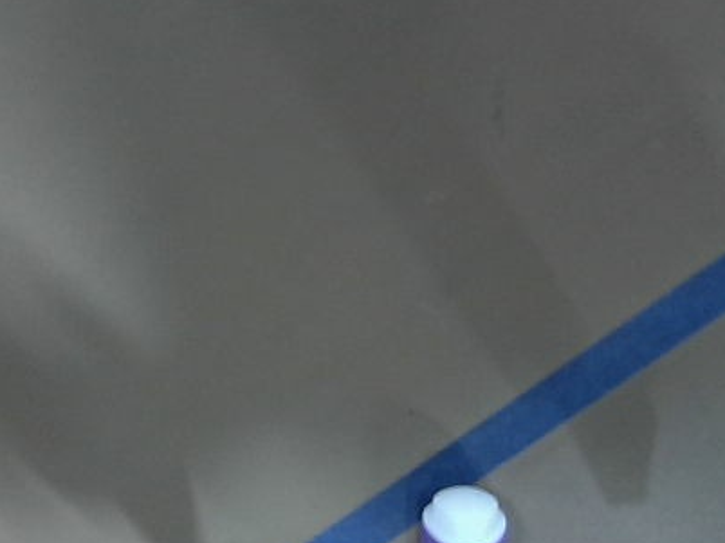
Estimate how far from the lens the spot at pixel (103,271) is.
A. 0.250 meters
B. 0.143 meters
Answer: B
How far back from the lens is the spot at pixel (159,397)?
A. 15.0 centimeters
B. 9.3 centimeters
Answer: A
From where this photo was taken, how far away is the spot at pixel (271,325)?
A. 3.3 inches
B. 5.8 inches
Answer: B
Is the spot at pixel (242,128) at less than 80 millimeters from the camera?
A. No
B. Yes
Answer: A
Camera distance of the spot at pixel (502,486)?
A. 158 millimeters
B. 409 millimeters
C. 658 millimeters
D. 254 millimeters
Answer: A
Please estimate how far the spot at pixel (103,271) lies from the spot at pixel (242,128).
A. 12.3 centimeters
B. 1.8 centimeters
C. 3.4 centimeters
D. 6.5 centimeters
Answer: C
